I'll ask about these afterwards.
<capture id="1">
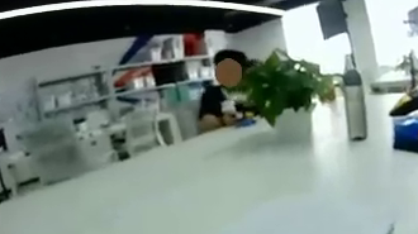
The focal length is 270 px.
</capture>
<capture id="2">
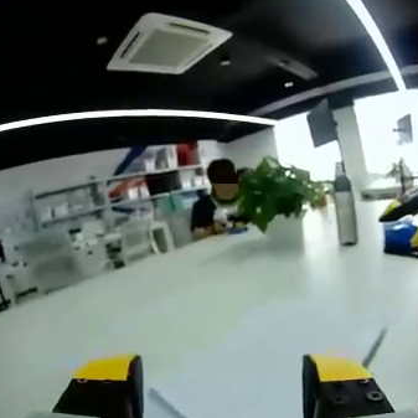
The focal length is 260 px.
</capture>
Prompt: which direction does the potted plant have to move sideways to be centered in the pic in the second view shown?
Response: left

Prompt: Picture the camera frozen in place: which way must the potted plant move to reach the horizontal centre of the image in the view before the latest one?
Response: left

